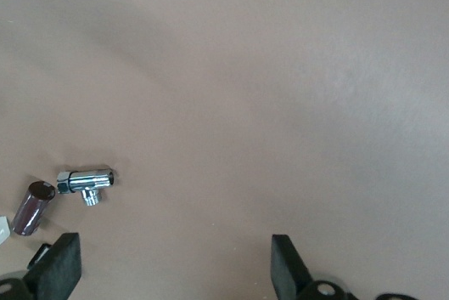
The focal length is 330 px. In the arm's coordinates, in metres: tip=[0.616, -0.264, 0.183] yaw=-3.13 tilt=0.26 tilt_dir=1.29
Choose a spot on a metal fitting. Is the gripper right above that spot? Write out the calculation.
Metal fitting: at (88, 182)
Going straight down, the gripper lands at: (199, 129)
Gap right in the picture: about -0.119 m
Gap up in the picture: about -0.056 m
Picture right, in the arm's axes = (cos(yaw), sin(yaw)) = (cos(-3.13), sin(-3.13)) = (-1.000, -0.012)
Picture up, in the arm's axes = (-sin(yaw), cos(yaw)) = (0.012, -1.000)
Move = gap right * picture right + gap up * picture up = -0.119 * (-1.000, -0.012) + (-0.056) * (0.012, -1.000) = (0.118, 0.057) m
Goal = tip + move = (0.616, -0.264) + (0.118, 0.057) = (0.734, -0.207) m
Distance to move = sqrt(0.118^2 + 0.057^2) = 0.131 m
Lined up (within 0.02 m)? 0.131 >= 0.02, so no
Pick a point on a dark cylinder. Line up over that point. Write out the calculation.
Dark cylinder: at (42, 192)
Going straight down, the gripper lands at: (199, 129)
Gap right in the picture: about -0.177 m
Gap up in the picture: about -0.071 m
Picture right, in the arm's axes = (cos(yaw), sin(yaw)) = (cos(-3.13), sin(-3.13)) = (-1.000, -0.012)
Picture up, in the arm's axes = (-sin(yaw), cos(yaw)) = (0.012, -1.000)
Move = gap right * picture right + gap up * picture up = -0.177 * (-1.000, -0.012) + (-0.071) * (0.012, -1.000) = (0.176, 0.073) m
Goal = tip + move = (0.616, -0.264) + (0.176, 0.073) = (0.792, -0.191) m
Distance to move = sqrt(0.176^2 + 0.073^2) = 0.191 m
Lined up before the move (within 0.02 m)? 0.191 >= 0.02, so no
